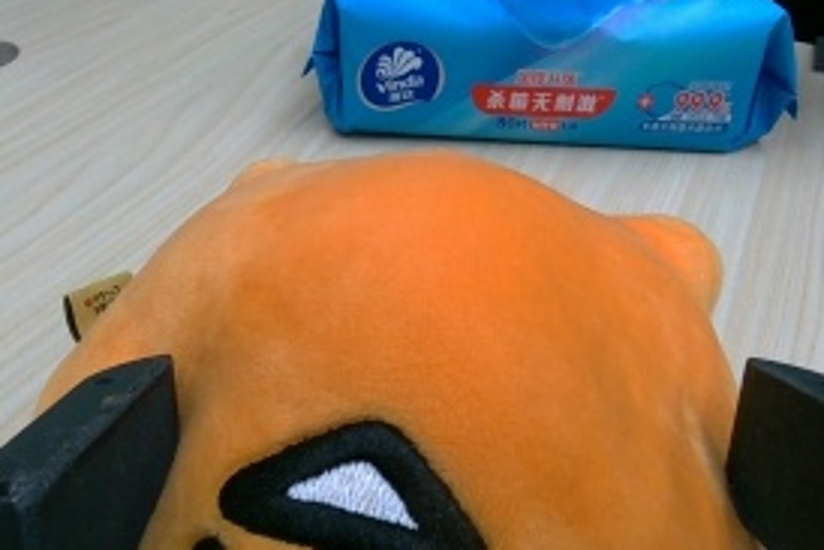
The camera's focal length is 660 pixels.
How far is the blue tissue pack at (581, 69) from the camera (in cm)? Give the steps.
Actual size ≈ 20.9 cm
Edges: (308, 69), (795, 69)
Apparent size = 795 - 308 = 487 px
Depth = focal length * actual size / apparent size = 660 * 20.9 / 487 = 28.3 cm
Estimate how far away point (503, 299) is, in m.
0.08
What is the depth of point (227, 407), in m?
0.08
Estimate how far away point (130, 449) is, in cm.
7.5
